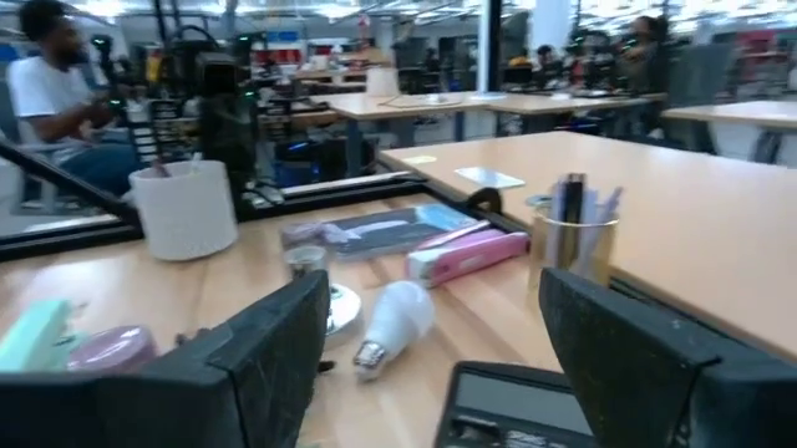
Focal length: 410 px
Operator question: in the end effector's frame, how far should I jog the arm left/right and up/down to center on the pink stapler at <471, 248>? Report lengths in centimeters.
The sideways and vertical offset from the gripper's axis to the pink stapler at <471, 248> is 7.4 centimeters to the right and 14.1 centimeters down.
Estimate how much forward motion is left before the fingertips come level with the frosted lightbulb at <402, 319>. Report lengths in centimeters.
Along the gripper's pointing direction, the frosted lightbulb at <402, 319> lies ahead of the fingertips by 19.3 centimeters.
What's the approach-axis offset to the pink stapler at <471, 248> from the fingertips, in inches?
In the gripper's forward direction, the gap from the tips to the pink stapler at <471, 248> measures 13.4 inches.
